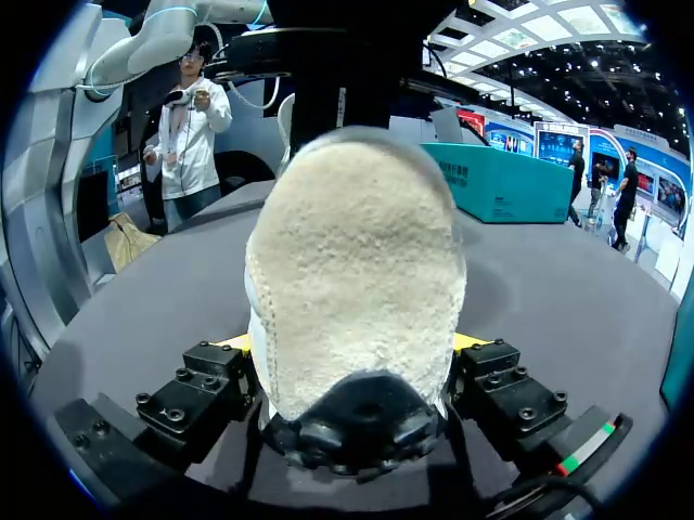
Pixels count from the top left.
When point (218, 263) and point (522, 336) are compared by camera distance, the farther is point (218, 263).
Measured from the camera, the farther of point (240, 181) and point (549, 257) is point (240, 181).
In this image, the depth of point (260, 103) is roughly 206.4 centimeters.
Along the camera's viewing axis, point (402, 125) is 227.6 centimeters out.
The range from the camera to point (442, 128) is 76.3 centimeters.
